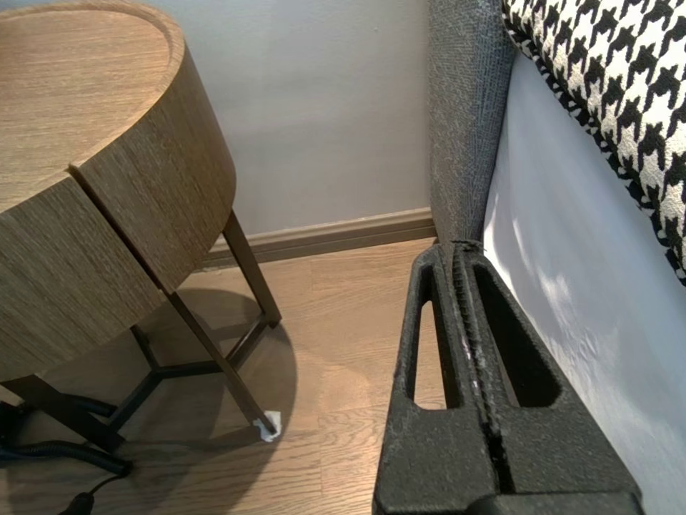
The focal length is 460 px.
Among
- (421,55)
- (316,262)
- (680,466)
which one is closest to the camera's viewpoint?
(680,466)

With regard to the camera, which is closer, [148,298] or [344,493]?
[148,298]

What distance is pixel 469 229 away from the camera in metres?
0.600

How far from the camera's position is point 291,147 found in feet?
2.802

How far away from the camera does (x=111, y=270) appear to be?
38.8 centimetres

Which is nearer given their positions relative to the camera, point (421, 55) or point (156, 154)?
point (156, 154)

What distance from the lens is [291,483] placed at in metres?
0.803

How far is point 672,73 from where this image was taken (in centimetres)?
19.9

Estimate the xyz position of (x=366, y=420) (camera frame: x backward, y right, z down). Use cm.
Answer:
(-85.7, 4.6, 30.4)

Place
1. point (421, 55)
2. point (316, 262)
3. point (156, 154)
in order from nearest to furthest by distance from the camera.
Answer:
1. point (156, 154)
2. point (421, 55)
3. point (316, 262)

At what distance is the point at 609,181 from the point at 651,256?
54mm

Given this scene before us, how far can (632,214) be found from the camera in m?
0.268

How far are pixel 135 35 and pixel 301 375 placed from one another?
0.664m

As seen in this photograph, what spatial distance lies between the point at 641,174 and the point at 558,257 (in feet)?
0.501

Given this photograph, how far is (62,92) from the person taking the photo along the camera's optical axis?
422 mm

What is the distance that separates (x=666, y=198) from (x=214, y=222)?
1.280 ft

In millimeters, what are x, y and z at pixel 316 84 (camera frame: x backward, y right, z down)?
(-748, -40, -279)

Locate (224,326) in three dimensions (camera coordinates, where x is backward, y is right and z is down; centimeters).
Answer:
(-104.5, -26.1, 15.3)

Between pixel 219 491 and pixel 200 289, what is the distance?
47.2 centimetres

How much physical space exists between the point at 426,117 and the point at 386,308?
413 mm

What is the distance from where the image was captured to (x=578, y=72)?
245 mm

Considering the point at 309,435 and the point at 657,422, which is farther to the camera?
the point at 309,435

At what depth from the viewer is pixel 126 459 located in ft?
2.841
